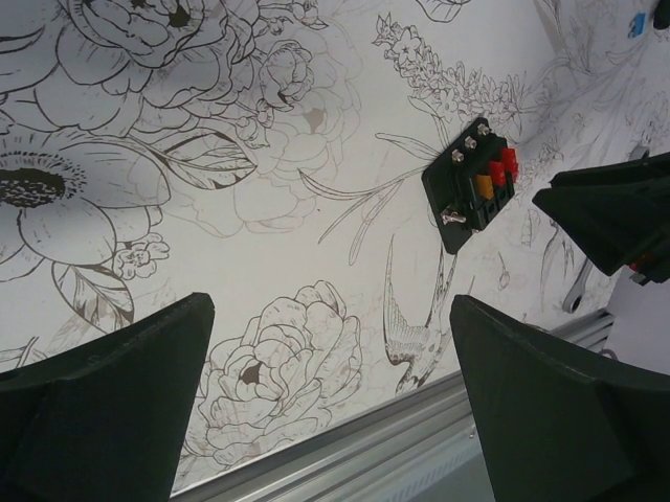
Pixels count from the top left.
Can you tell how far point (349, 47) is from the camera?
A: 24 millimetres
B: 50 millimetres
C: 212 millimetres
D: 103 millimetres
C
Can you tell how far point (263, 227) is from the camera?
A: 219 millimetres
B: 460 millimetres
A
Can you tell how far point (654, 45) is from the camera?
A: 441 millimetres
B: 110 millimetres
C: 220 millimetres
A
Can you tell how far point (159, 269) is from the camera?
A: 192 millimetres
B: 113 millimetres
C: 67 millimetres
A
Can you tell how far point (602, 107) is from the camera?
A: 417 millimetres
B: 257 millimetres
A
